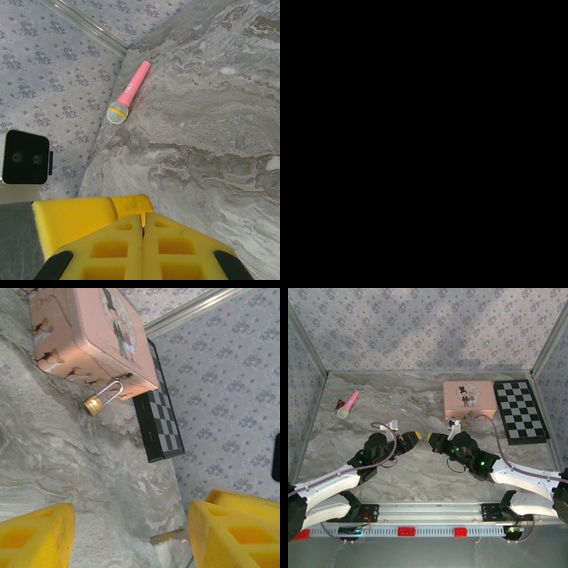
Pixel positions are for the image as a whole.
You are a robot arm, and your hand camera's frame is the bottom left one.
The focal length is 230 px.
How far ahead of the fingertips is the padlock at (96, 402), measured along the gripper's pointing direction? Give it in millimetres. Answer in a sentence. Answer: I'd say 285 millimetres.
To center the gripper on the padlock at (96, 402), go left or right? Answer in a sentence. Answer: For the padlock at (96, 402), it's left.
